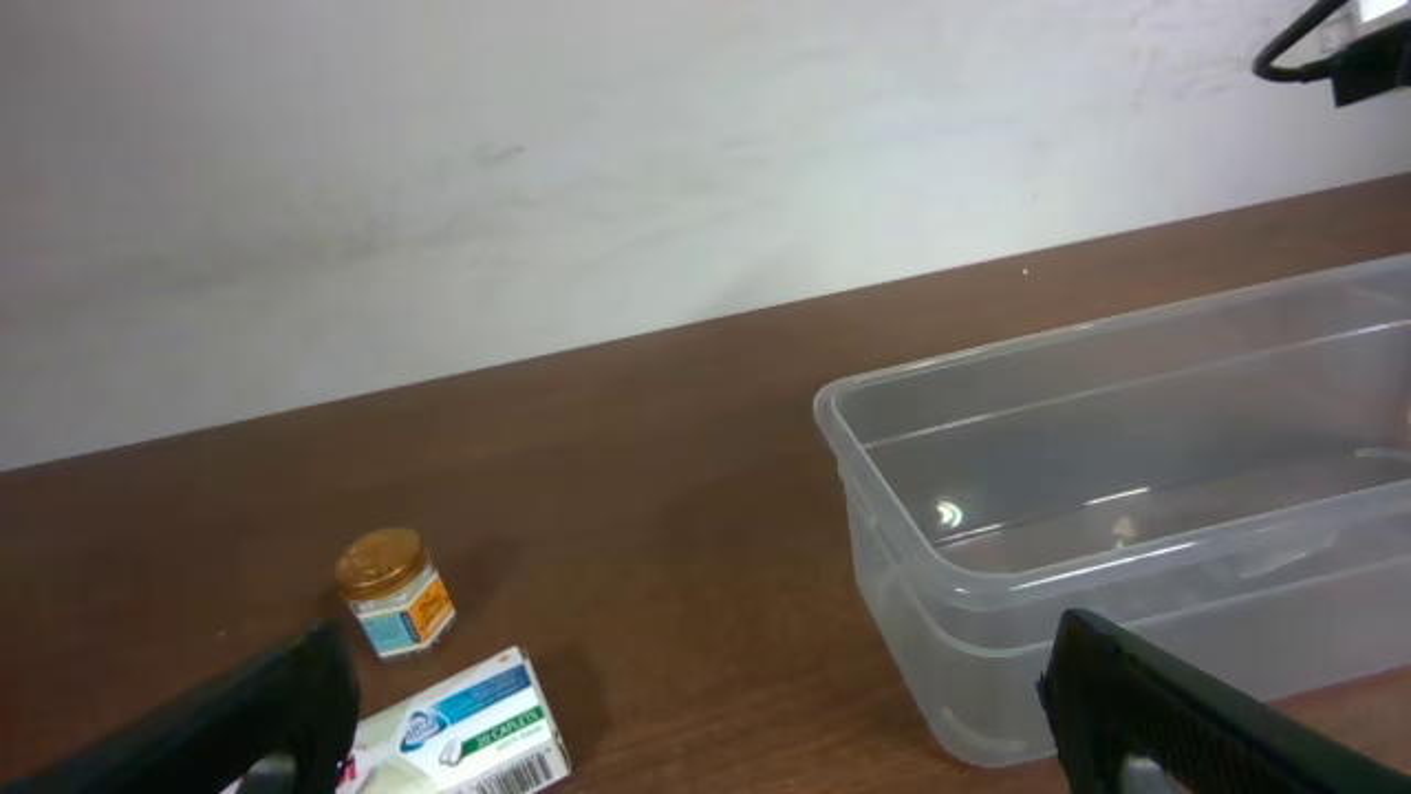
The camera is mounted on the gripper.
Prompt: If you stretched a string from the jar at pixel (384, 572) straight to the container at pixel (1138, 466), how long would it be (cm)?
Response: 35.7

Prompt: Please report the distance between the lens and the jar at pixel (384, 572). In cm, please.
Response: 31.4

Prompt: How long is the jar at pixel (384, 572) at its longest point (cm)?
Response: 5.9

